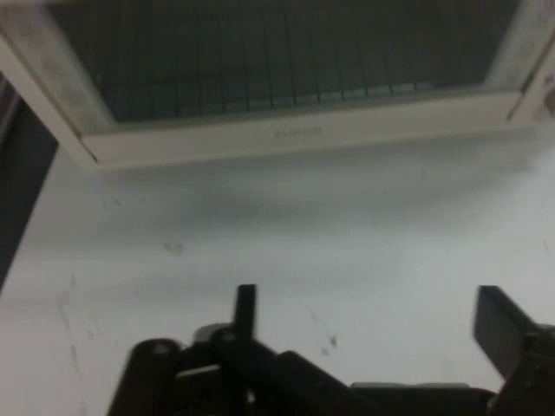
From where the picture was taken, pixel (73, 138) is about 45.2 centimetres away.
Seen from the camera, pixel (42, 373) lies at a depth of 45.4 centimetres.
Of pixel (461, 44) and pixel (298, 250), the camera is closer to pixel (461, 44).
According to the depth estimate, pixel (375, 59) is 44.0 centimetres from the camera.
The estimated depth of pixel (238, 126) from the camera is 45.6 centimetres.
